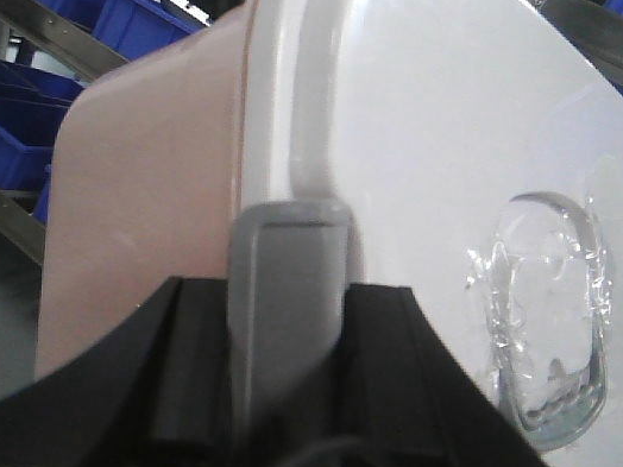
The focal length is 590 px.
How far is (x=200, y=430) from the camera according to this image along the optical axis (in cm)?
8.0

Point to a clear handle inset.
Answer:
[546,321]

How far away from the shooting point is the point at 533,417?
8.22 inches

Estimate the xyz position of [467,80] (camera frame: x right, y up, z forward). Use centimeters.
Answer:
(4.3, 4.3, 16.5)

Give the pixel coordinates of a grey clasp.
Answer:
(284,250)

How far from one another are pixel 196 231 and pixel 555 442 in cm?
15.9

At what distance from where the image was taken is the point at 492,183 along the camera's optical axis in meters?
0.181

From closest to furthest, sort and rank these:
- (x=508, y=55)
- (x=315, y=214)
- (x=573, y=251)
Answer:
(x=315, y=214), (x=508, y=55), (x=573, y=251)

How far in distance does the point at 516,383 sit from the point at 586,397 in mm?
62

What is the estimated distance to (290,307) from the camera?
0.101 metres

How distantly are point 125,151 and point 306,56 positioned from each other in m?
0.071

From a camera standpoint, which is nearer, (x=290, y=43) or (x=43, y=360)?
(x=290, y=43)

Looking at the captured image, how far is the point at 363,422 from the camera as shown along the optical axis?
0.253 feet

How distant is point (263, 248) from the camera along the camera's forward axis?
4.04 inches

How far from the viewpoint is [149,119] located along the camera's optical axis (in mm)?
157

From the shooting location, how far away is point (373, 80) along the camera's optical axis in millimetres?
130

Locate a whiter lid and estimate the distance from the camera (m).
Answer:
[421, 119], 0.149 m

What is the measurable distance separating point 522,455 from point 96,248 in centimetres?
14.0

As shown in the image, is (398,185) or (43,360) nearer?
(398,185)

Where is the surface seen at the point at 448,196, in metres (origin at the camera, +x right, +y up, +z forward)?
(0.037, 0.010, 0.162)
